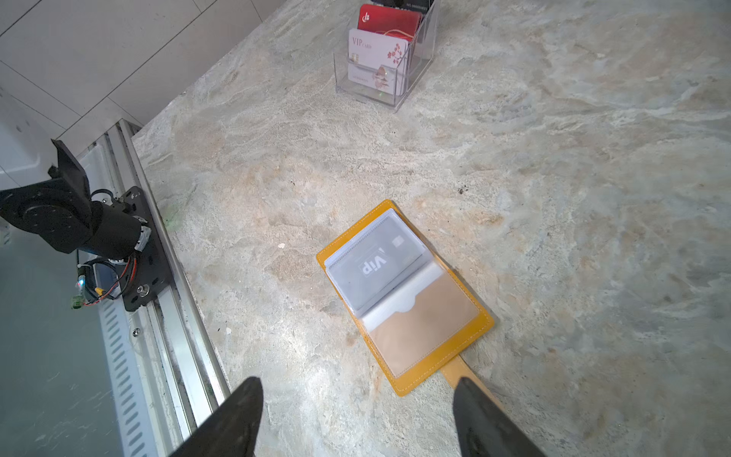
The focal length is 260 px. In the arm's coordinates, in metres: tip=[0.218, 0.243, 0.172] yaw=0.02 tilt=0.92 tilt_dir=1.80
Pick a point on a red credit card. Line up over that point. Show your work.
Red credit card: at (382, 19)
Where the gripper would land: (396, 378)
Error right in the image ≈ 0.020 m (measured parallel to the ground, though from here the point appears left of the landing spot)
Error up in the image ≈ 0.383 m
Image right, in the arm's axes = (cos(yaw), sin(yaw)) = (cos(0.02), sin(0.02)) = (1.000, 0.020)
Image up, in the arm's axes = (-sin(yaw), cos(yaw)) = (-0.020, 1.000)
Move = error right × image right + error up × image up = 0.020 × (1.000, 0.020) + 0.383 × (-0.020, 1.000) = (0.012, 0.383) m
Target = tip + move = (0.218, 0.243) + (0.012, 0.383) = (0.230, 0.626) m
Distance to move = √(0.012² + 0.383²) = 0.383 m
Lined up to begin with (within 0.02 m)? 0.383 ≥ 0.02, so no
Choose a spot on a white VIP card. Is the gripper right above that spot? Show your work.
White VIP card: at (377, 51)
Where the gripper would land: (396, 378)
Error right in the image ≈ 0.010 m (measured parallel to the ground, though from here the point appears left of the landing spot)
Error up in the image ≈ 0.351 m
Image right, in the arm's axes = (cos(yaw), sin(yaw)) = (cos(0.02), sin(0.02)) = (1.000, 0.020)
Image up, in the arm's axes = (-sin(yaw), cos(yaw)) = (-0.020, 1.000)
Move = error right × image right + error up × image up = 0.010 × (1.000, 0.020) + 0.351 × (-0.020, 1.000) = (0.003, 0.351) m
Target = tip + move = (0.218, 0.243) + (0.003, 0.351) = (0.221, 0.594) m
Distance to move = √(0.003² + 0.351²) = 0.351 m
Lined up (within 0.02 m)? 0.351 ≥ 0.02, so no
